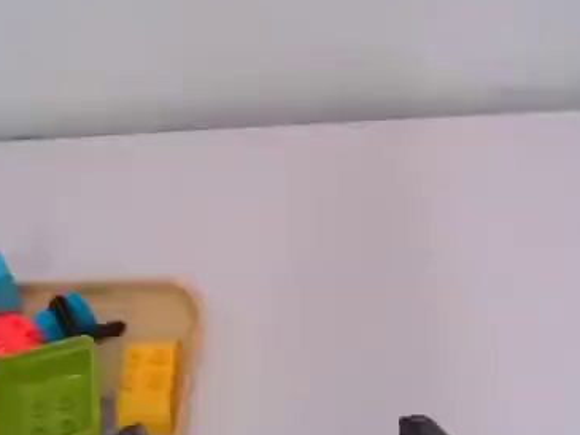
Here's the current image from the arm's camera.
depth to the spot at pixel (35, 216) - 50 cm
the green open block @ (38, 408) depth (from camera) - 34 cm
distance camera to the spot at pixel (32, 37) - 54 cm
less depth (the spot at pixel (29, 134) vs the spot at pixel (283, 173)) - The spot at pixel (283, 173)
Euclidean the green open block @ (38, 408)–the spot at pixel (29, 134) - 36 cm
